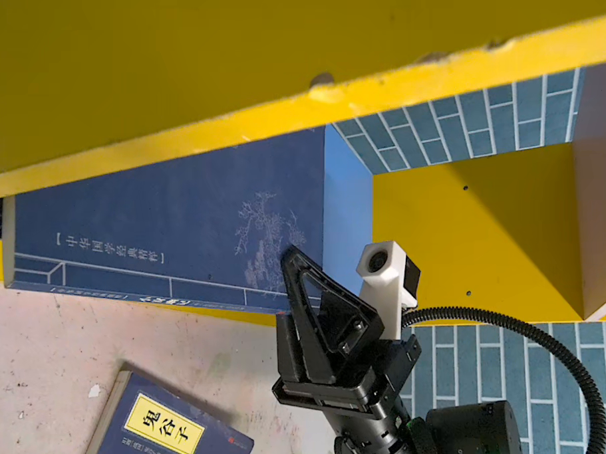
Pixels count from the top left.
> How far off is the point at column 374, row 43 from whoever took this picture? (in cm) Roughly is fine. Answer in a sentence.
The estimated depth of the point at column 374, row 43 from the camera is 9 centimeters.
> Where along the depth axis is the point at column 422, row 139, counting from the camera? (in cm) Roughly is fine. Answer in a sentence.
Seen from the camera, the point at column 422, row 139 lies at a depth of 83 centimeters.
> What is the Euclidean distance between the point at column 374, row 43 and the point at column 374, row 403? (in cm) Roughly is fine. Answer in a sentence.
In the real scene, the point at column 374, row 43 and the point at column 374, row 403 are separated by 21 centimeters, point to point.
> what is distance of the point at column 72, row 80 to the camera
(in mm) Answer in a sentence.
The distance from the camera to the point at column 72, row 80 is 135 millimeters.
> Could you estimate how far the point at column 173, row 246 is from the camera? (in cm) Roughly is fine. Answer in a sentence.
Along the camera's viewing axis, the point at column 173, row 246 is 22 centimeters out.
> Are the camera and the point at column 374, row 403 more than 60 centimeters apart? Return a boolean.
False
